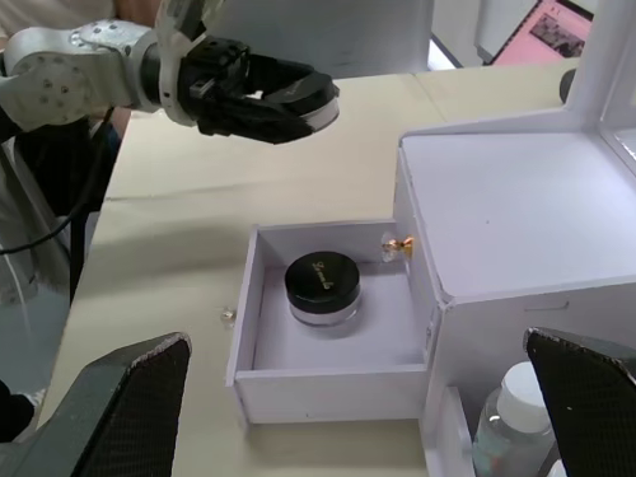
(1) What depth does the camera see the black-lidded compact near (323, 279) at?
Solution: Approximately 351 mm.
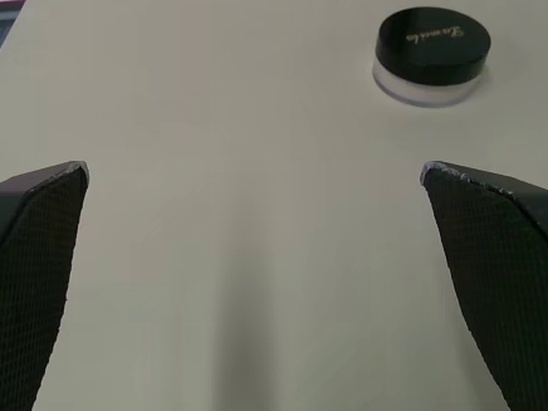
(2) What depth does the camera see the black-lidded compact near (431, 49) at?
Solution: Approximately 237 mm.
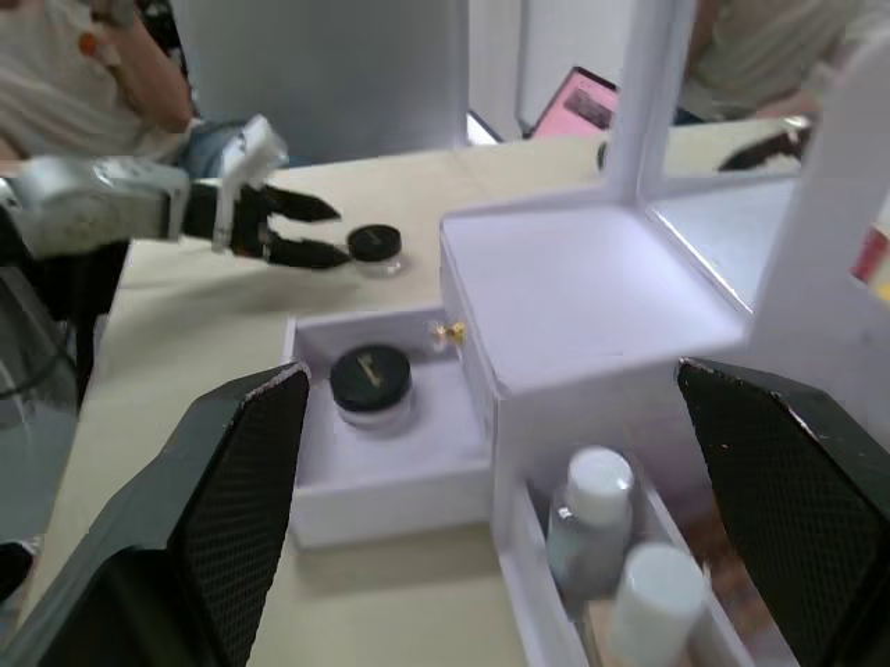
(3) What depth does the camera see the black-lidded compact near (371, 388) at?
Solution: Approximately 341 mm.
